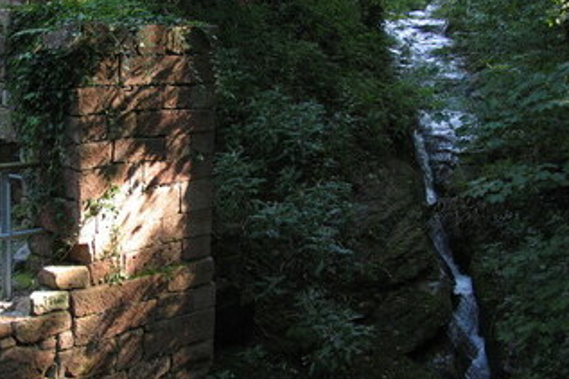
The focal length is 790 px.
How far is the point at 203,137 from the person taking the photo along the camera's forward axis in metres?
6.07

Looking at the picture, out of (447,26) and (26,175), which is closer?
(26,175)

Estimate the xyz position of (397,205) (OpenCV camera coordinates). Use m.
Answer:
(1.48, 0.22, 10.62)

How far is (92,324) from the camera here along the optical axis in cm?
538

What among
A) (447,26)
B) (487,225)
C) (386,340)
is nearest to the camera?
(386,340)

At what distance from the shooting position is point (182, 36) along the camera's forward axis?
19.0ft

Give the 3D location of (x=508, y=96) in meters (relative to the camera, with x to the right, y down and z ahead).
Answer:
(1.76, -0.73, 6.50)

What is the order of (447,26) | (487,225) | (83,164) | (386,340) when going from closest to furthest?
(83,164)
(386,340)
(487,225)
(447,26)

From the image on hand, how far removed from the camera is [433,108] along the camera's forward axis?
42.3ft

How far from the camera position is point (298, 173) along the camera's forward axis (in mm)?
9794

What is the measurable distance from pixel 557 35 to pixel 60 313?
7.83 meters

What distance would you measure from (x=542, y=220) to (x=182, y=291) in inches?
197

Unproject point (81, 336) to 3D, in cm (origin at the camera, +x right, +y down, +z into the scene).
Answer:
(-139, 101, 530)

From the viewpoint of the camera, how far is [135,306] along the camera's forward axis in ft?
18.6

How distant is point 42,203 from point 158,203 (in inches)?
33.4

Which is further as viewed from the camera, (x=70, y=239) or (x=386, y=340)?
(x=386, y=340)

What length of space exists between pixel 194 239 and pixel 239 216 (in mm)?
2717

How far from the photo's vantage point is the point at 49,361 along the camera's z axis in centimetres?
510

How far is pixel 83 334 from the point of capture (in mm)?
5313

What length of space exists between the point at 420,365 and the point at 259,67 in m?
4.81

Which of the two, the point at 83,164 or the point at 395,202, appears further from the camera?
the point at 395,202

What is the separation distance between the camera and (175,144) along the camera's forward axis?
19.2 ft

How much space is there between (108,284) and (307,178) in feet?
16.9
